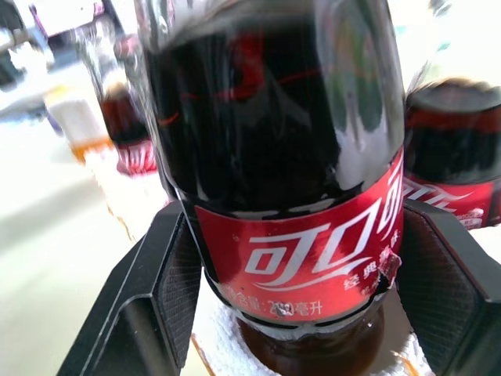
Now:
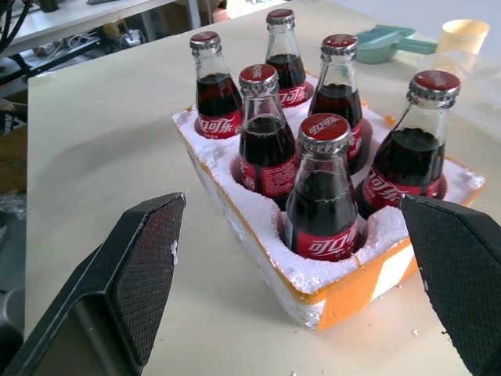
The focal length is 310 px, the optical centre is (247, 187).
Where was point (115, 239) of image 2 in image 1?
on the gripper
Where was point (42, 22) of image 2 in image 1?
out of view
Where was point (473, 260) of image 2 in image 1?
on the gripper
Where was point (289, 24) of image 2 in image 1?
out of view
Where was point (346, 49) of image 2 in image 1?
out of view
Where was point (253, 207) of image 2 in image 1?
hidden
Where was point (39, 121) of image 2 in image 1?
out of view
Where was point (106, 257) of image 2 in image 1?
on the gripper
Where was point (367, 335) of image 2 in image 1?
out of view
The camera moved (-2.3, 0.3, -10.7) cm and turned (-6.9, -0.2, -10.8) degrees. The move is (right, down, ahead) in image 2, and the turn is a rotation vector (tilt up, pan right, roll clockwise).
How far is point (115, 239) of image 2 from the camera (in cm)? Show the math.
Match in image 1: it moves with the camera, so can't triangulate
Estimated depth ≈ 6.8 cm
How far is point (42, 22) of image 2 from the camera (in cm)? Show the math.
Match in image 1: out of view, so can't triangulate
Estimated depth ≈ 113.5 cm
